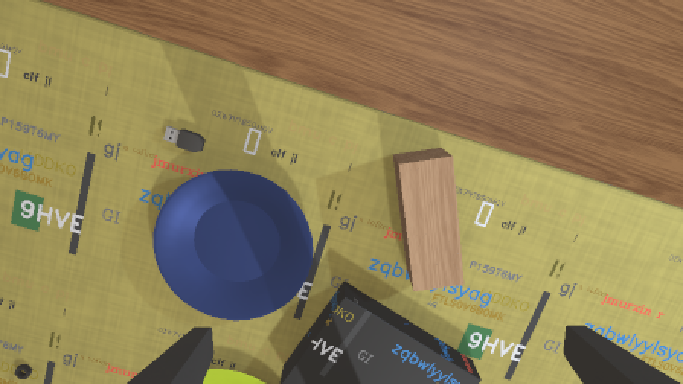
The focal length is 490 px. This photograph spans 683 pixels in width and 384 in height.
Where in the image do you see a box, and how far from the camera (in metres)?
(378,372), 0.443 metres

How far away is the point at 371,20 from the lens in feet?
3.285

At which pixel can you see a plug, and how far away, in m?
(185, 139), 0.418 m

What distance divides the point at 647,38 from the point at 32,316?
115.7 cm

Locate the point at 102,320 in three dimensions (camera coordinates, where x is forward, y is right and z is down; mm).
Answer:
(469, -231, 125)

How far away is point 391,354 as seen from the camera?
438mm

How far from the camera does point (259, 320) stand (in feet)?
1.538

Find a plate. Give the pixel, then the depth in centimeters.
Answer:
(232,244), 44.6 centimeters

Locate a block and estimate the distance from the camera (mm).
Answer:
[429,218], 396 mm

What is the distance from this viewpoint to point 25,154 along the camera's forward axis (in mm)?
431

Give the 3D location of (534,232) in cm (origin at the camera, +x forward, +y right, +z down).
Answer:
(44.7, 17.7, 3.7)

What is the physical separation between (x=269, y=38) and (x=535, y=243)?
744mm

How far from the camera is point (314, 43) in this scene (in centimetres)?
101.2

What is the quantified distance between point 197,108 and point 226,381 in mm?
261

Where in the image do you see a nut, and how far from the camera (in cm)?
(22,374), 48.0 cm

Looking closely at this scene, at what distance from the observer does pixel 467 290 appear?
461 mm

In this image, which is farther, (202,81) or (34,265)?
(34,265)

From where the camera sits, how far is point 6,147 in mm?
430

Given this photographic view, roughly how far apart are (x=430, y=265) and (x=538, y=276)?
0.124 meters

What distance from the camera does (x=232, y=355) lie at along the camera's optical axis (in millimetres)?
478
